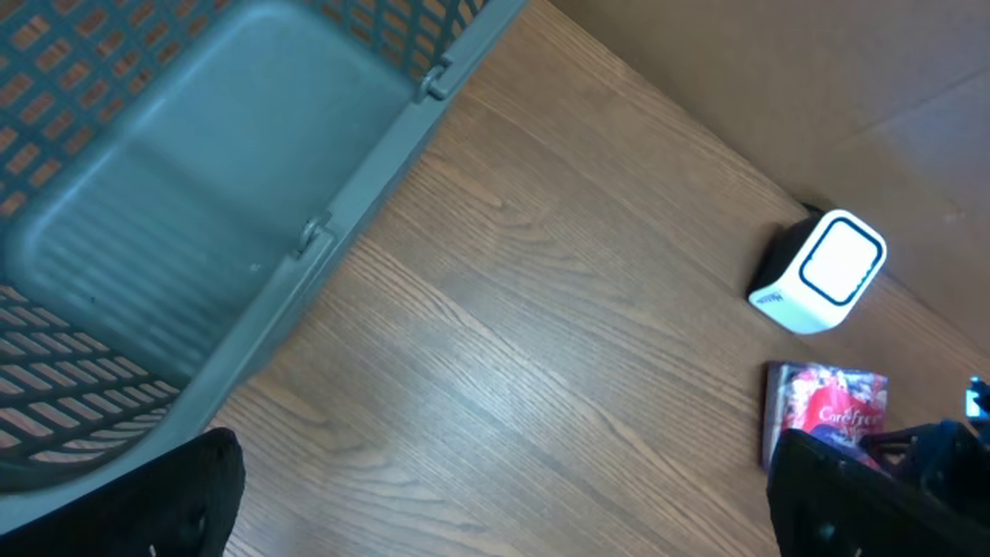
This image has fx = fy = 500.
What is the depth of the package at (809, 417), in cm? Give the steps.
Physical size ≈ 13.2 cm
Edge pixels: (764, 414), (882, 422)
Size in pixels = √((882 - 764)² + (422 - 414)²) = 118 px
Distance = focal length × physical size / size in pixels = 500 × 13.2 / 118 = 55.9 cm
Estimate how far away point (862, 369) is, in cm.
62.8
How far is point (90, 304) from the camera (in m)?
0.432
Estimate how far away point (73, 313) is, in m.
0.425
